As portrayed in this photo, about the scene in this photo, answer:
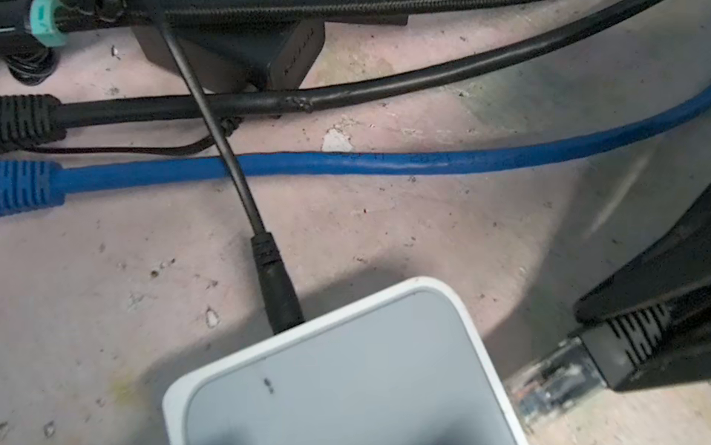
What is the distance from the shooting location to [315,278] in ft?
0.477

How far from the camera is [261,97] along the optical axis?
0.471 feet

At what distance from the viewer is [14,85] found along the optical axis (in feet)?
0.552

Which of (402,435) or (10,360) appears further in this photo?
(10,360)

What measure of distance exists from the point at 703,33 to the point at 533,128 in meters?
0.086

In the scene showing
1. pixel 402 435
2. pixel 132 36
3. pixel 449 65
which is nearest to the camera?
pixel 402 435

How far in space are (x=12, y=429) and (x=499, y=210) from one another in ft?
0.457

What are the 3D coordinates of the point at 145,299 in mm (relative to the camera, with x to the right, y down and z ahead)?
(-57, 19, 143)

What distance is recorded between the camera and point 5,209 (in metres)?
0.132

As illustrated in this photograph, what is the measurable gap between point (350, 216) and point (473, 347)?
54 millimetres

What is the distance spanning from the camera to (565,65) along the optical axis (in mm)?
174

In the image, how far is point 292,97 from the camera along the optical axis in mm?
144

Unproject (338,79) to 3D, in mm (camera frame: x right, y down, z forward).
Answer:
(-6, -46, 170)

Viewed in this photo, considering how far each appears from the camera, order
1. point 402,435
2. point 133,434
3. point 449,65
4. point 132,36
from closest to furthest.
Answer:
1. point 402,435
2. point 133,434
3. point 449,65
4. point 132,36

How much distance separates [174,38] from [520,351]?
123 millimetres

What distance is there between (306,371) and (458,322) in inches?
1.43

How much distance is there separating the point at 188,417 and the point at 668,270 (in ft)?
0.355

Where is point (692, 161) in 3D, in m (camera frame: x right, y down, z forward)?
(0.115, -0.019, 0.160)

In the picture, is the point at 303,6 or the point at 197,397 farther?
the point at 303,6

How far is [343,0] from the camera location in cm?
14.5

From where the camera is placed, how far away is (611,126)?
161 mm

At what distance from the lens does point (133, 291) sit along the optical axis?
0.473 ft

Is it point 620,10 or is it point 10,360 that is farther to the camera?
point 620,10
